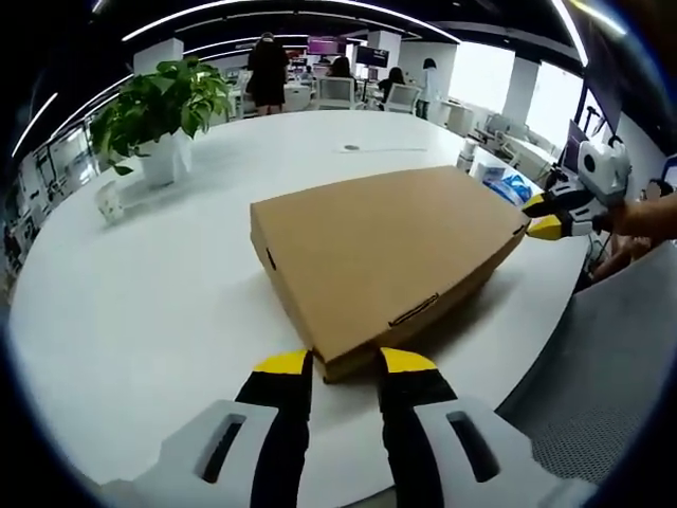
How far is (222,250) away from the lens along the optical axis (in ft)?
0.89

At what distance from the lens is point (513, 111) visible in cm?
307.4

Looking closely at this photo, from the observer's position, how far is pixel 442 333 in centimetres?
21.4

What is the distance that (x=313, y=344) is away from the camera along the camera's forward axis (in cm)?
10.9

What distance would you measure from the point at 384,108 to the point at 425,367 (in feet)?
10.62

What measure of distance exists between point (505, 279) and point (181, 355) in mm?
426

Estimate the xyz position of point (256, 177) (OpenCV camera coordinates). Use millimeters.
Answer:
(-184, -154, 416)

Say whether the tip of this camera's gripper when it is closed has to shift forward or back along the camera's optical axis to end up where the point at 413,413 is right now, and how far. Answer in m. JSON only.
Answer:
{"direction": "back", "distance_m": 0.070}

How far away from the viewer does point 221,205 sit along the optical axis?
341mm

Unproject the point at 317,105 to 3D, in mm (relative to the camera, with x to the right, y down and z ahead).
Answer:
(-343, -1773, 2268)

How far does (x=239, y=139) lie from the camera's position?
1.983 feet

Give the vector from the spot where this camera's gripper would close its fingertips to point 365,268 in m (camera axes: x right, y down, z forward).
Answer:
(0.015, -0.041, 0.016)

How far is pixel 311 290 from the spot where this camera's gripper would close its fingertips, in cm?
3.4

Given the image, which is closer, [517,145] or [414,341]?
[414,341]

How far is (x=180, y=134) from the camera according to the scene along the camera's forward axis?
1.130 ft

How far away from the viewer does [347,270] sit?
138 mm

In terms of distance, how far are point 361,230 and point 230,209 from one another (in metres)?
0.28

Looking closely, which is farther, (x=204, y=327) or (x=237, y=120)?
(x=237, y=120)

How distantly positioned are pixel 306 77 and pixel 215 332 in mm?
5372

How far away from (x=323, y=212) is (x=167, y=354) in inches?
8.76

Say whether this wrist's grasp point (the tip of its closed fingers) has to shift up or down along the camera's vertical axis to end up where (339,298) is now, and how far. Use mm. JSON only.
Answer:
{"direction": "up", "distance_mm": 24}

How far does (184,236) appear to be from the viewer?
283 mm

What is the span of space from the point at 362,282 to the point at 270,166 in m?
0.42

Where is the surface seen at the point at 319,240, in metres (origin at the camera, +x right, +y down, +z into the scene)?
(-0.018, -0.008, 0.155)

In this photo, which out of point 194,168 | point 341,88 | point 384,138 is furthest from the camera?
point 341,88

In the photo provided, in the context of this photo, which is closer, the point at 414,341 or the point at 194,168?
the point at 414,341

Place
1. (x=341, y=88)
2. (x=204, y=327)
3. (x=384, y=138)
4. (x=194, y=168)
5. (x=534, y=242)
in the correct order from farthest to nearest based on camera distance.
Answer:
(x=341, y=88) → (x=384, y=138) → (x=194, y=168) → (x=534, y=242) → (x=204, y=327)
